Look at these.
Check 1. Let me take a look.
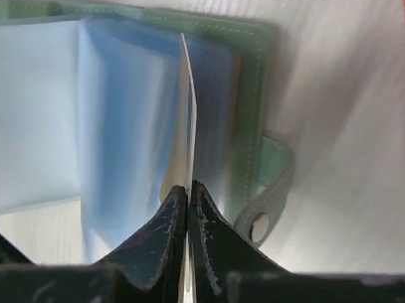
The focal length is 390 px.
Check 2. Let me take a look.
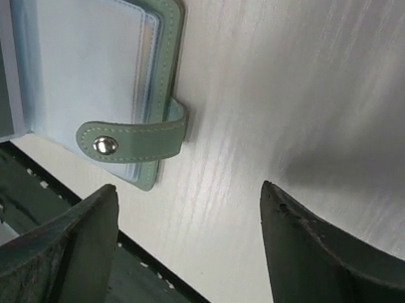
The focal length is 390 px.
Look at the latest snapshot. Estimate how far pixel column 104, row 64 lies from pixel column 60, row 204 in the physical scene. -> 16.7 cm
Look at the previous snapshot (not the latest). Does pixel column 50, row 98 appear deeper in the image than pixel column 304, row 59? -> Yes
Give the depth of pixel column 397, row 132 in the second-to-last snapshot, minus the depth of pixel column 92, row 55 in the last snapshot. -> -3.7 cm
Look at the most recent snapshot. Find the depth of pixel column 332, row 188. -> 13.8 cm
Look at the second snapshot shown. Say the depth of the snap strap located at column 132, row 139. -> 15.5 cm
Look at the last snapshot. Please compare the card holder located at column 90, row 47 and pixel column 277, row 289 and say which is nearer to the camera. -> Pixel column 277, row 289
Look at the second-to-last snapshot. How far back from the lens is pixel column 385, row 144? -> 13.1 cm
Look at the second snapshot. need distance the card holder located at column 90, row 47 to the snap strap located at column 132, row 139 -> 4.5 cm
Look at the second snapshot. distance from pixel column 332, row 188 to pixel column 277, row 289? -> 4.1 cm
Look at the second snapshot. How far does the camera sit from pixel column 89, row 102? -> 18.1 cm
